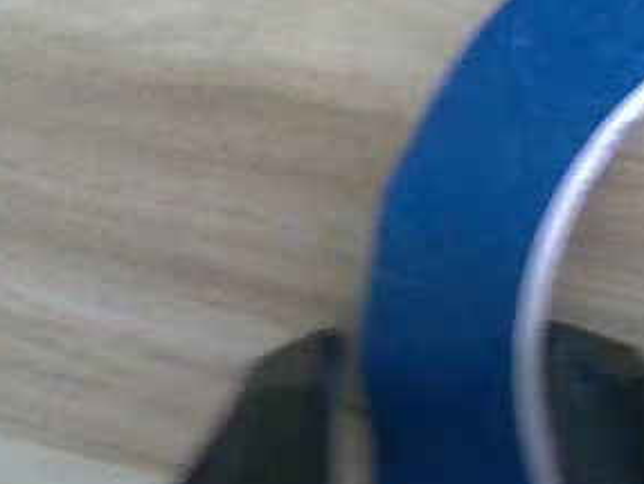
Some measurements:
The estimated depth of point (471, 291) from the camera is 0.100 meters.
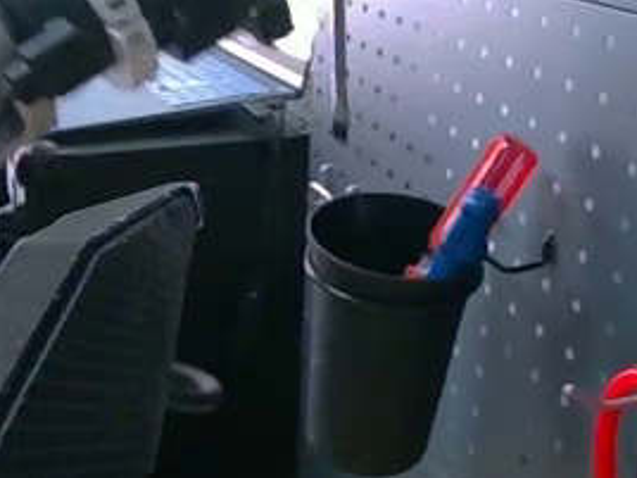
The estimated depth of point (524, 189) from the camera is 0.453 meters.
